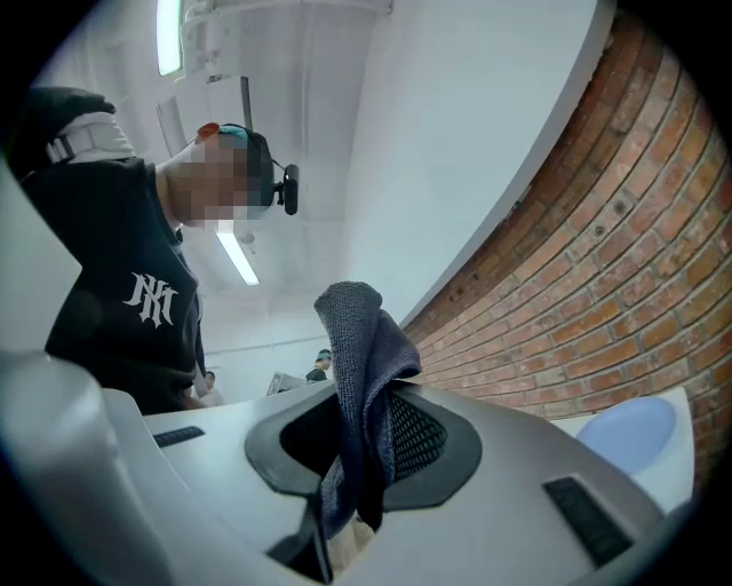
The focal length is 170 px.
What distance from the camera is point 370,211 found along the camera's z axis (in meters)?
1.346

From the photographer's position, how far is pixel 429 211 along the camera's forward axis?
0.685m

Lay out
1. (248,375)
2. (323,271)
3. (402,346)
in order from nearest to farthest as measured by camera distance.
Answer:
(402,346) < (248,375) < (323,271)

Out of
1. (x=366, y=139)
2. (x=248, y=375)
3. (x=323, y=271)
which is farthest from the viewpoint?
(x=323, y=271)

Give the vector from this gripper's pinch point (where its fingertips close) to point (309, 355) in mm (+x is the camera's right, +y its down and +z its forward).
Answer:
(-896, 898, 2446)

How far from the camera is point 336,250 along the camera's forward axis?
2672mm

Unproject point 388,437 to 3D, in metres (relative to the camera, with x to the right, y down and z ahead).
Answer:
(0.013, 0.085, 0.085)

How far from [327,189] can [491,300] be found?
2024mm

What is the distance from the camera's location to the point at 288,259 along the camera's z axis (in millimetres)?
2510

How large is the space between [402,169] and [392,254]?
0.503 meters

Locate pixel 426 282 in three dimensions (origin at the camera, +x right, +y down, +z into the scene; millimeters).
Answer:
(281, -59, 800)

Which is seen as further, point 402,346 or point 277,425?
point 402,346

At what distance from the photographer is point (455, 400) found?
2.72 inches

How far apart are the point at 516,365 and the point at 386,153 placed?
132.4 centimetres

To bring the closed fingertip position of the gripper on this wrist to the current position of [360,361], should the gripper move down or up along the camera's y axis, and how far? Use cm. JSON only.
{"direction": "up", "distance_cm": 1.8}

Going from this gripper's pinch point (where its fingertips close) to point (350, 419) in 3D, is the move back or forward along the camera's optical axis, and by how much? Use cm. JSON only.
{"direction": "back", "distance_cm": 2.9}

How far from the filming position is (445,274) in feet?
2.292

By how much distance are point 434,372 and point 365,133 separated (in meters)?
1.954

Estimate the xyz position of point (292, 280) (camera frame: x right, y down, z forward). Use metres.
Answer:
(-1.324, -0.240, 2.915)

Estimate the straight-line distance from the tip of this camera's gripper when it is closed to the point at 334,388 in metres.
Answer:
0.025

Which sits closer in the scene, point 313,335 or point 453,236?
point 453,236

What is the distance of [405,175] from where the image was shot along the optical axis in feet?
2.606

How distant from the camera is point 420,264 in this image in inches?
32.40

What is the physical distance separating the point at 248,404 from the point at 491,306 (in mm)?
774

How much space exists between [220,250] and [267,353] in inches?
64.32

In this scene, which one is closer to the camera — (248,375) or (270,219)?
(270,219)

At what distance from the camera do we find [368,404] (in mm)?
81
